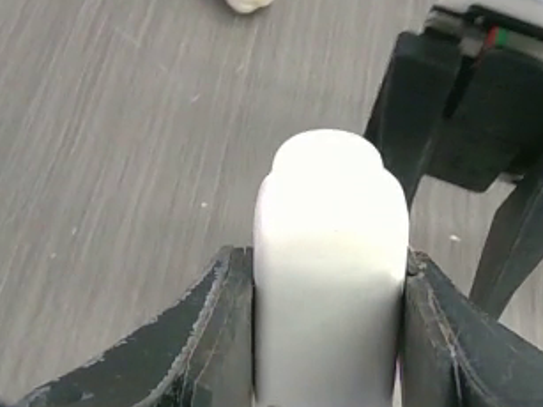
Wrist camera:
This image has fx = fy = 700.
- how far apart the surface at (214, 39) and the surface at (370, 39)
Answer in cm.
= 13.9
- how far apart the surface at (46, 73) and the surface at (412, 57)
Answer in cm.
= 39.9
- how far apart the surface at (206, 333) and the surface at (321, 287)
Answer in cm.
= 3.3
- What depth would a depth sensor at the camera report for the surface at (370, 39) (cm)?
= 61.6
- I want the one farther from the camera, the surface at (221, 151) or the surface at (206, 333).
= surface at (221, 151)
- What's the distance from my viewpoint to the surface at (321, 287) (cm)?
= 12.5
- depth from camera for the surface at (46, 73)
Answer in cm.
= 55.1
